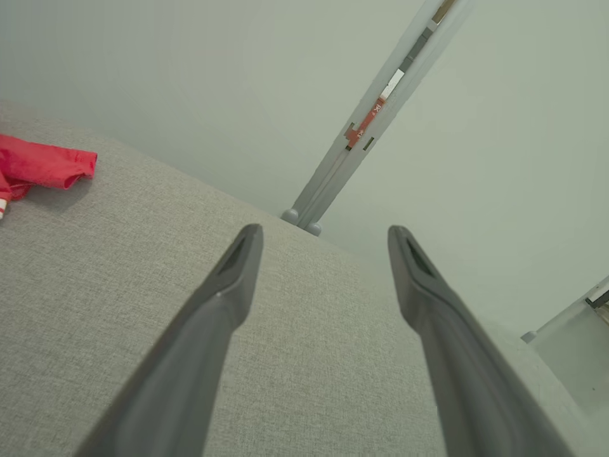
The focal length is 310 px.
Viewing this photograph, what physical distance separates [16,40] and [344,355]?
0.839m

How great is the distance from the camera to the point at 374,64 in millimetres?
629

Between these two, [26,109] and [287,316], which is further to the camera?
[26,109]

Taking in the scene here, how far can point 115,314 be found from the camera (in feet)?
0.762

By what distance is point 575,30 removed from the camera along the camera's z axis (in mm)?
588

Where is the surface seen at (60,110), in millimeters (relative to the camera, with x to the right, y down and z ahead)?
(-530, -258, 662)

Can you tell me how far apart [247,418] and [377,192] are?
2.110 feet

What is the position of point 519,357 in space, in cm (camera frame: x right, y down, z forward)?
(40.3, 24.1, 56.2)

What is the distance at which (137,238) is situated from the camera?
297 millimetres

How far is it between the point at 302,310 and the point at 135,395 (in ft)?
0.943

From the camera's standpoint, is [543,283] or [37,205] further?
[543,283]

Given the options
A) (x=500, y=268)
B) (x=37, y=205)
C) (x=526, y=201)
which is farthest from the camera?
(x=500, y=268)

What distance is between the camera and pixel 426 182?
768 mm

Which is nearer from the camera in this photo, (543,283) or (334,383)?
(334,383)

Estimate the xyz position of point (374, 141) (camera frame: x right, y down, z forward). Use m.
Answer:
(0.163, -0.203, 0.709)

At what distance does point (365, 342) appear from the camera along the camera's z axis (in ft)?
1.153

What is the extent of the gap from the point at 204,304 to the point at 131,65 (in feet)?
2.390

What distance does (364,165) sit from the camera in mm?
741

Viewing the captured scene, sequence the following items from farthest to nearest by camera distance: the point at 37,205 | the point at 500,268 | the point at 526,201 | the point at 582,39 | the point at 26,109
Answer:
the point at 500,268, the point at 526,201, the point at 582,39, the point at 26,109, the point at 37,205

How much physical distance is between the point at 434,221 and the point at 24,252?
32.49 inches

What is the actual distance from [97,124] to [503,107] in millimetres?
913

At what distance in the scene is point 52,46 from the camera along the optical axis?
596 mm

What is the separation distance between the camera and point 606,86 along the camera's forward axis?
2.125 feet
